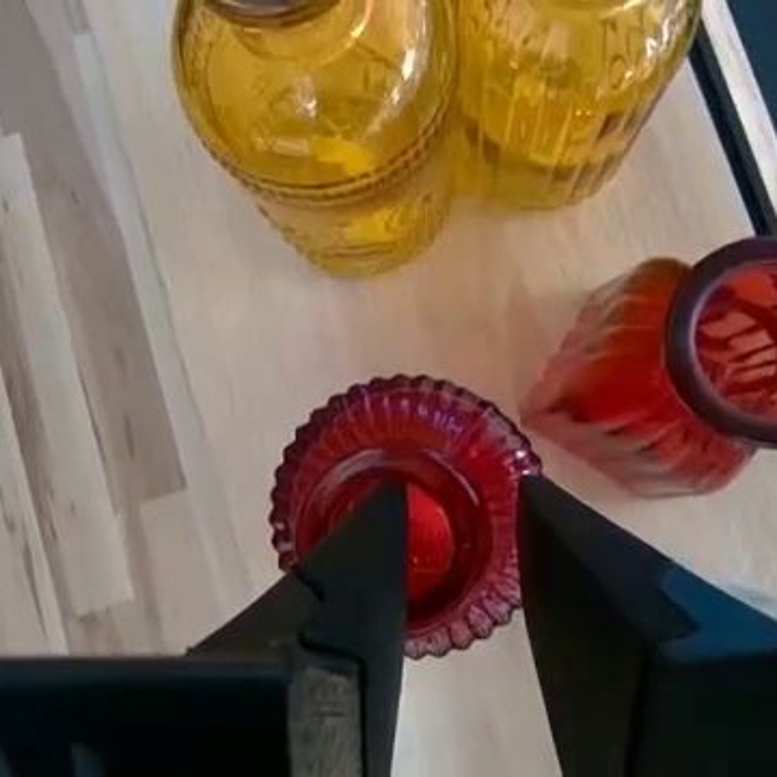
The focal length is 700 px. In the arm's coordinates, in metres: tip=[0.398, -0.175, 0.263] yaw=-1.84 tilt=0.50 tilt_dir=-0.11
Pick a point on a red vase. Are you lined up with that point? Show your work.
Red vase: pixel (706, 367)
Spot straight below the gripper: (463, 509)
Offset right in the image ~ 0.045 m
Offset up in the image ~ 0.025 m
Image right, in the arm's axes = (cos(yaw), sin(yaw)) = (cos(-1.84), sin(-1.84)) = (-0.266, -0.964)
Image up, in the arm's axes = (-sin(yaw), cos(yaw)) = (0.964, -0.266)
Move = offset right * image right + offset up * image up = 0.045 * (-0.266, -0.964) + 0.025 * (0.964, -0.266) = (0.012, -0.050) m
Goal = tip + move = (0.398, -0.175) + (0.012, -0.050) = (0.410, -0.225) m
Distance to move = sqrt(0.012**2 + (-0.050)**2) = 0.051 m
Lined up (within 0.02 m)? 0.051 >= 0.02, so no
